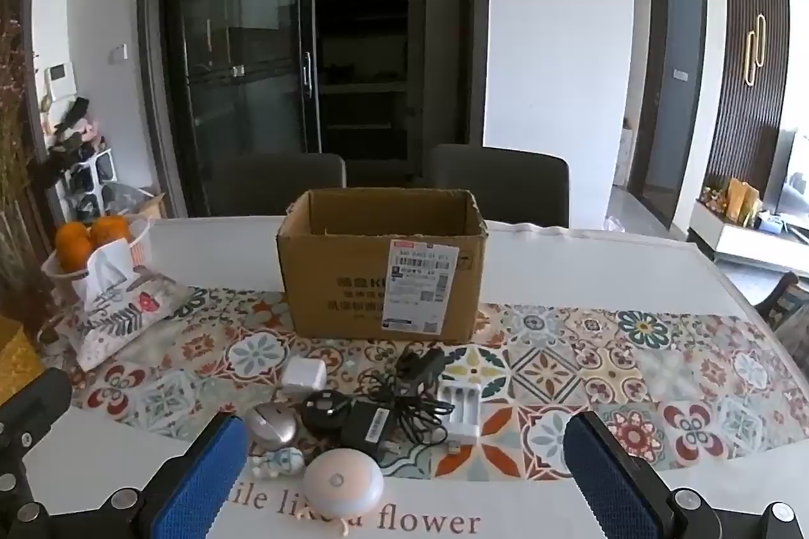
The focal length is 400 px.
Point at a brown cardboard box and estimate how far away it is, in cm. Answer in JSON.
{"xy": [322, 274], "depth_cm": 45.2}
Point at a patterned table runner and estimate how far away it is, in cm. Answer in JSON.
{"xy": [686, 389], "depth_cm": 42.4}
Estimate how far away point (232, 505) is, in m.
0.318
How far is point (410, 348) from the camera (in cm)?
50.3
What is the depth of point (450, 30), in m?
1.417
